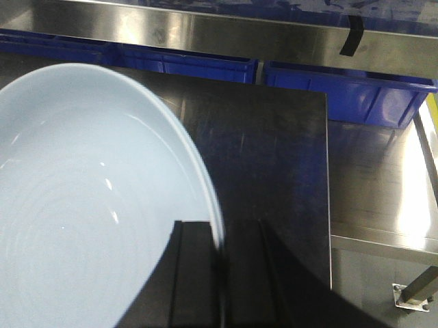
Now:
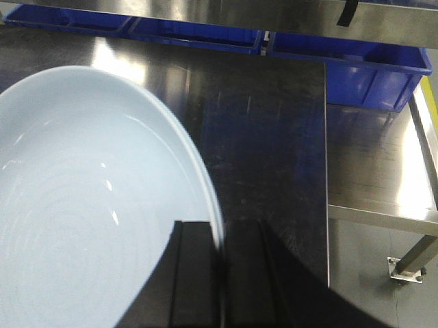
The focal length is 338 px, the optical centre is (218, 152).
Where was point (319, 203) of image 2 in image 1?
[323, 276]
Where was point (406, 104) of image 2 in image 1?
[411, 121]
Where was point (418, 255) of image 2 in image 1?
[425, 285]
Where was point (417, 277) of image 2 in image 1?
[423, 306]
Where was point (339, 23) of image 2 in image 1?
[342, 52]
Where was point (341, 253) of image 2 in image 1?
[343, 277]
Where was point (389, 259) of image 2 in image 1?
[394, 285]
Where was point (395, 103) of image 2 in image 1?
[400, 120]
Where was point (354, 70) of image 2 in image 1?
[356, 86]
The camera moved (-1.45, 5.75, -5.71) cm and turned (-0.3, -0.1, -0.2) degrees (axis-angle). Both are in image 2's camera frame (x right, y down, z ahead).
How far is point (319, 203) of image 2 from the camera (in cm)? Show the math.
In image 1: (323, 276)
Lens distortion: small
With the camera's turn undone = (323, 276) rotated by (0.3, 0.1, 0.2) degrees = (323, 274)
Parallax in y = 274 - 203 = 71 px
Pixels from centre = 274 - 152 = 122 px
Depth = (focal length × move down - pixels from centre × move ahead) / parallax = (338 × 5.75 - 122 × (-5.71)) / 71 = (1943.5 - (-696.62)) / 71 = 2640.12 / 71 = 37.2 cm
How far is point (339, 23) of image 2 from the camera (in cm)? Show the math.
In image 1: (342, 52)
Lens distortion: small
With the camera's turn undone = (342, 52) rotated by (0.3, 0.1, 0.2) degrees = (343, 50)
Parallax in y = 50 - 23 = 27 px
Pixels from centre = 50 - 152 = -102 px
Depth = (focal length × move down - pixels from centre × move ahead) / parallax = (338 × 5.75 - (-102) × (-5.71)) / 27 = (1943.5 - 582.42) / 27 = 1361.08 / 27 = 50.4 cm
